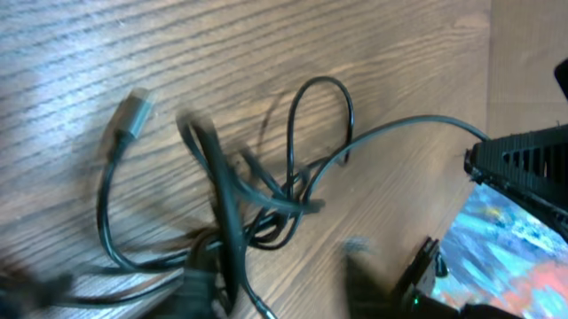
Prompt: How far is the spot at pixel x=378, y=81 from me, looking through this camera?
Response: About 35.0 cm.

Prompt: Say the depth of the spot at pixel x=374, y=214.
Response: Roughly 38.7 cm from the viewpoint.

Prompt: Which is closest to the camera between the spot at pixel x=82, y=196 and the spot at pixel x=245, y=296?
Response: Going with the spot at pixel x=82, y=196.

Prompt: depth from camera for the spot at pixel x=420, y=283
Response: The spot at pixel x=420, y=283 sits about 46.5 cm away.

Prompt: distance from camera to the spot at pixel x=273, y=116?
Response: I'd estimate 24.1 cm.

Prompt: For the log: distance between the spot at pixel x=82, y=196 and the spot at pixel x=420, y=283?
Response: Approximately 48.7 cm.

